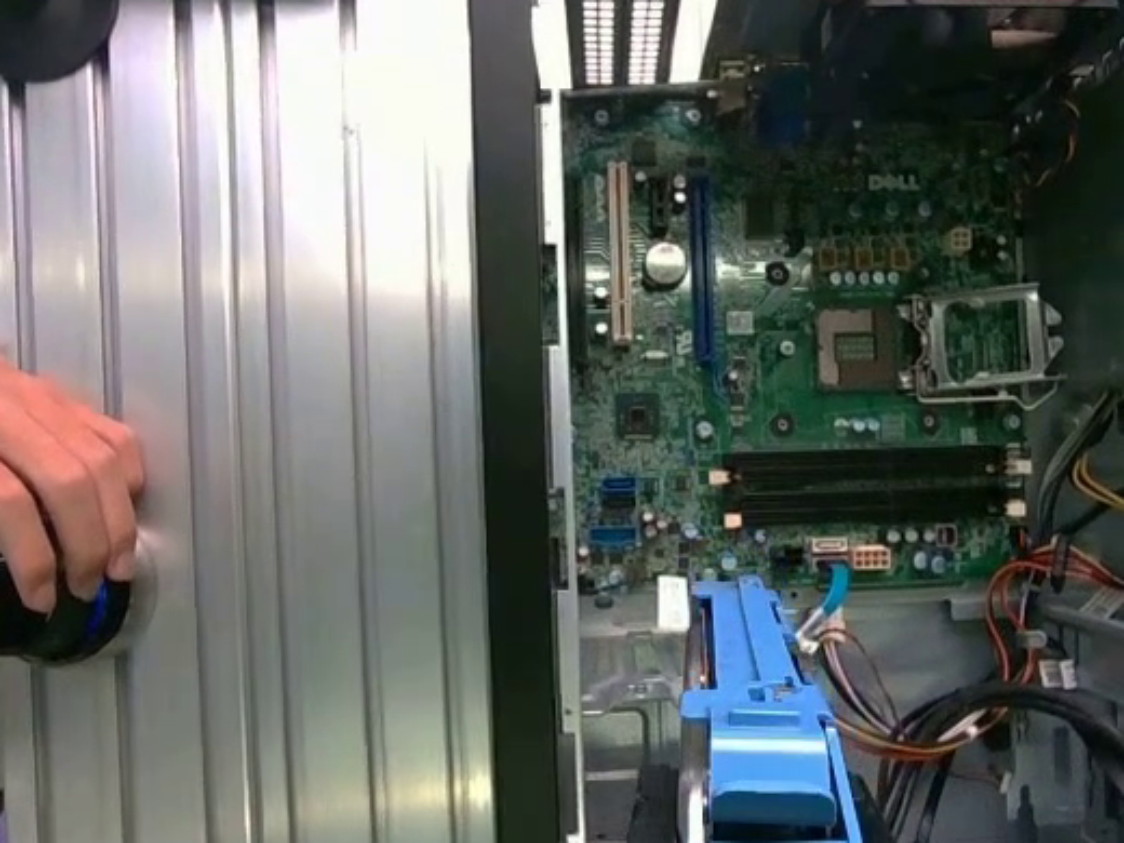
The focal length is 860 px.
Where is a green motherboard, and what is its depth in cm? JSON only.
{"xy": [761, 431], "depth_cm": 42.5}
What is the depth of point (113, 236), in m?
0.417
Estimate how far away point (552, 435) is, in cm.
26.8
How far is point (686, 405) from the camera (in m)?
0.422
